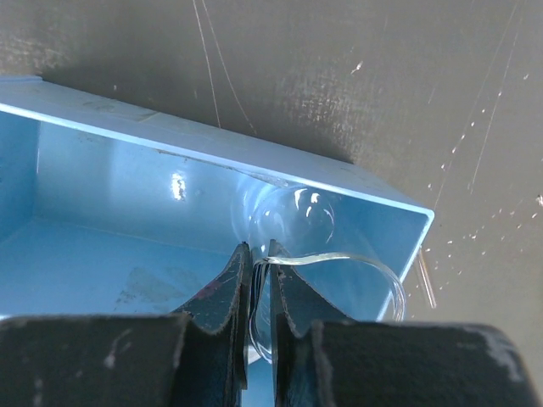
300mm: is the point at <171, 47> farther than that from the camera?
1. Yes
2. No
2

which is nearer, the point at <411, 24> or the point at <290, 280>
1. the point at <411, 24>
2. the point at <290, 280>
2

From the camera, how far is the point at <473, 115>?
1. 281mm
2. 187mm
2

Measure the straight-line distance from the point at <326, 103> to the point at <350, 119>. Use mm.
17mm.

